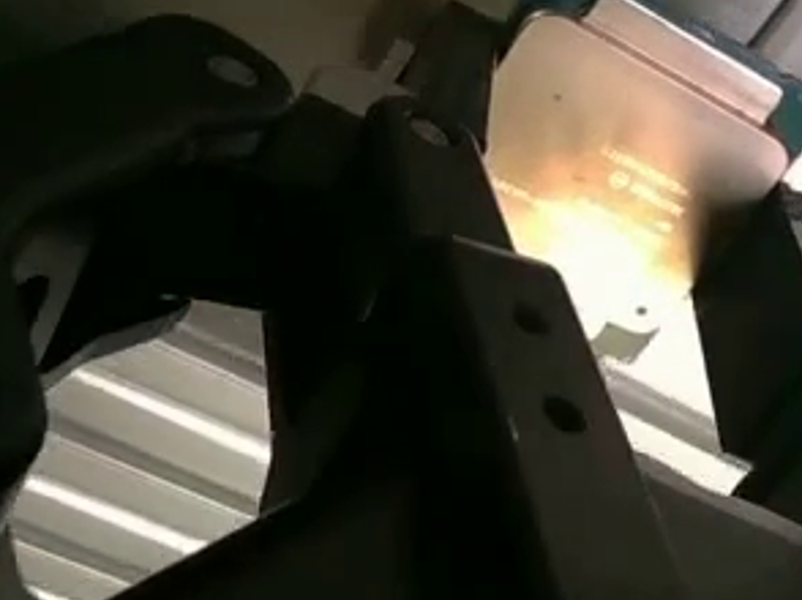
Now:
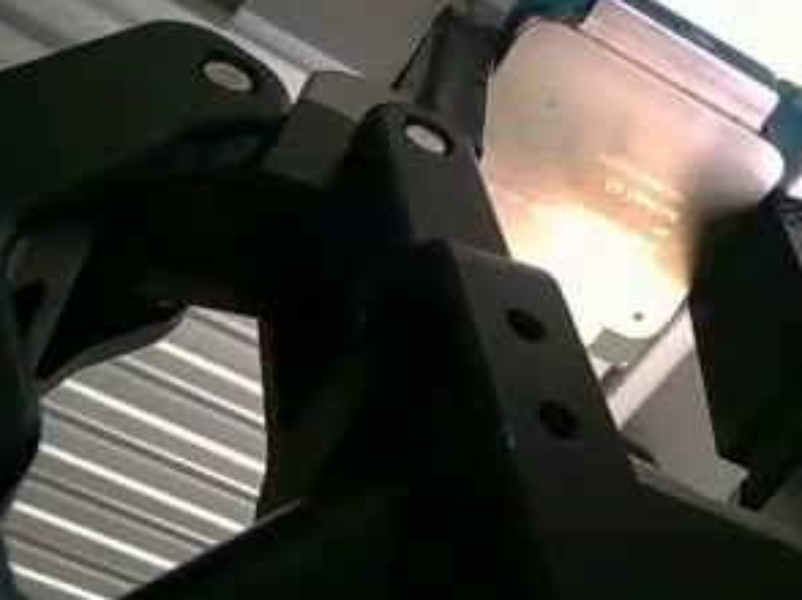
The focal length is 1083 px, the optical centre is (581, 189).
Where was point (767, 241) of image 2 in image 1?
on the gripper
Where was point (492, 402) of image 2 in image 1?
on the gripper
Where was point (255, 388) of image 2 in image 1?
out of view
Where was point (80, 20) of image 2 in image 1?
out of view
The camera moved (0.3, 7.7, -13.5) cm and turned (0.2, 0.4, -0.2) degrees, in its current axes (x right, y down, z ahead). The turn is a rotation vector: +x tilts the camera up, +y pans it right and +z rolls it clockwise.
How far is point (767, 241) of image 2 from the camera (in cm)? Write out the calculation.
Match in image 1: it moves with the camera, so can't triangulate
Depth by eye ≈ 14.6 cm
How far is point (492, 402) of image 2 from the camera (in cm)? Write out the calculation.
Match in image 1: it moves with the camera, so can't triangulate
Depth by eye ≈ 7.5 cm
